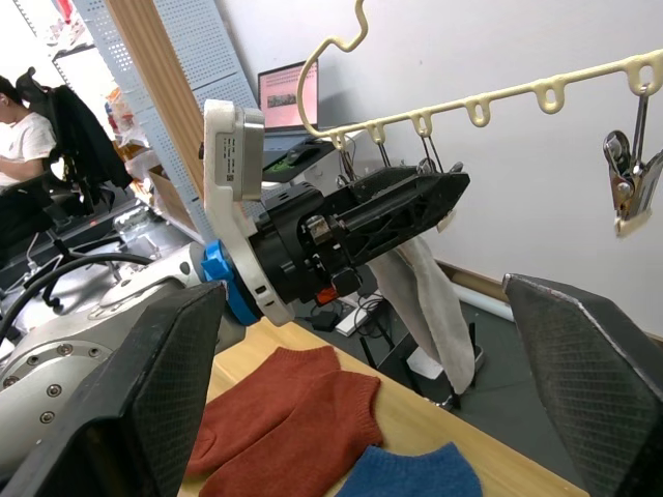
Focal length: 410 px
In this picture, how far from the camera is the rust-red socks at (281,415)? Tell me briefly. The range from the camera to the rust-red socks at (281,415) is 38.4 cm.
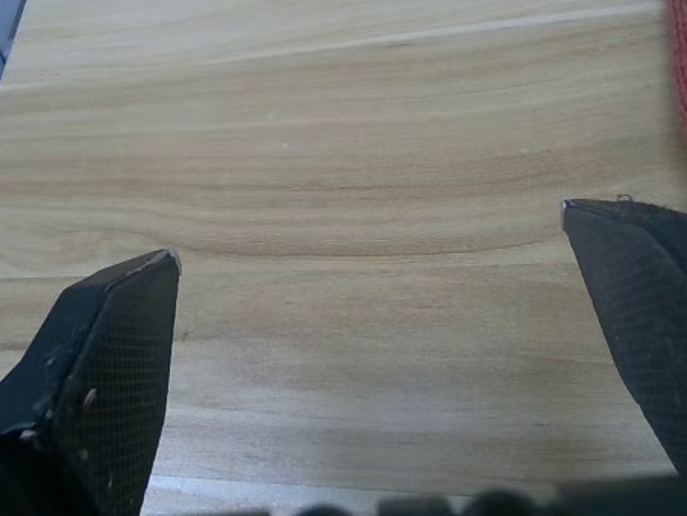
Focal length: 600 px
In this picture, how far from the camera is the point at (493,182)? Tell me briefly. The range from the camera to the point at (493,182) is 16.9 cm.
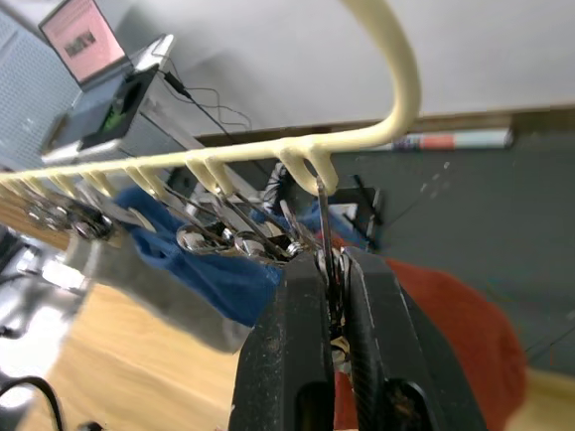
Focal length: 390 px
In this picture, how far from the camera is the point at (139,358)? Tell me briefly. The range from the camera to the point at (139,358) is 47.6 cm.
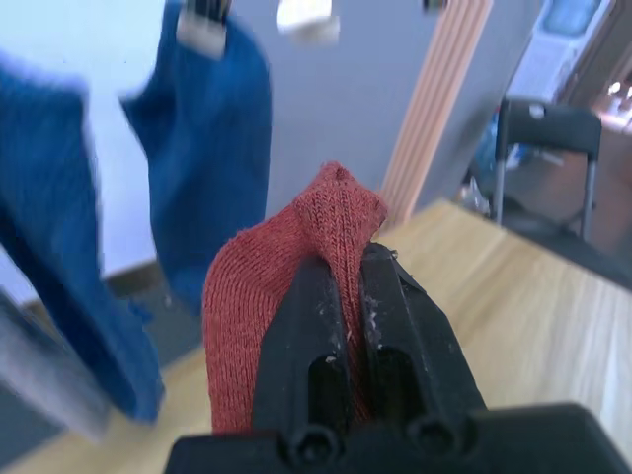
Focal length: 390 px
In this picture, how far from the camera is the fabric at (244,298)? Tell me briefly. The range from the camera to the fabric at (244,298) is 10.0 cm.
